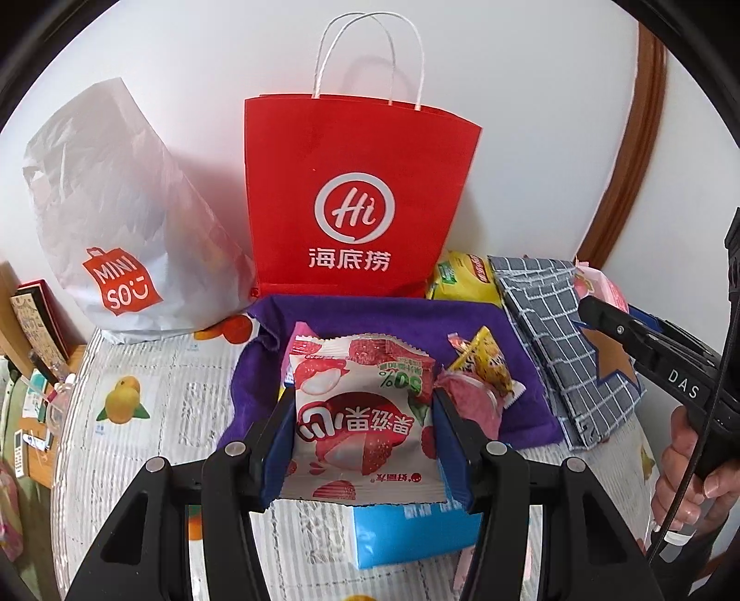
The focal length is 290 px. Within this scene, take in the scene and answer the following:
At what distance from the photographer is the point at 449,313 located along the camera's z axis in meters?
0.386

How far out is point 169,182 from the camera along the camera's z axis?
8.16 inches

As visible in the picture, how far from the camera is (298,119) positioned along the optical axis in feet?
0.658

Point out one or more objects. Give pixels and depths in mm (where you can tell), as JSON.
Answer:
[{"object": "blue tissue pack", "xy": [407, 531], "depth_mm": 164}, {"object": "yellow packet", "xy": [486, 364], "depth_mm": 284}, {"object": "red paper bag", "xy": [356, 194], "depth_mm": 269}, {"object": "white Miniso plastic bag", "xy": [120, 222]}, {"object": "purple towel", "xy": [388, 318], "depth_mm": 376}]

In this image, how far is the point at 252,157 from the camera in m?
0.220

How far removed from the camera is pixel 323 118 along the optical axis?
0.203m

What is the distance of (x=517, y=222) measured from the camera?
46.1cm

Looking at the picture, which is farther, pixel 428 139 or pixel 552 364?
pixel 552 364

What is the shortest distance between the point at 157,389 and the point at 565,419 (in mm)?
510

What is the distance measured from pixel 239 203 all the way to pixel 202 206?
9.2cm

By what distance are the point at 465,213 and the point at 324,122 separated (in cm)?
30.6

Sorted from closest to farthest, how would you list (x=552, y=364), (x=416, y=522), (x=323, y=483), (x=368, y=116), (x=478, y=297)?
(x=323, y=483) < (x=416, y=522) < (x=368, y=116) < (x=552, y=364) < (x=478, y=297)

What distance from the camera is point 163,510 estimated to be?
0.046 m

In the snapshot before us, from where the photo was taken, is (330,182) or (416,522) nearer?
(416,522)

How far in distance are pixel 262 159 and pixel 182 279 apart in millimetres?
148

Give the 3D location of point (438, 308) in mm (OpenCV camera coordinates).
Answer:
(101, -17, 382)

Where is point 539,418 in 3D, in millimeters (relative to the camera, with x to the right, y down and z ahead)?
(204, 114, 273)

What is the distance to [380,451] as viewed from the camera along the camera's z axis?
9.4 centimetres
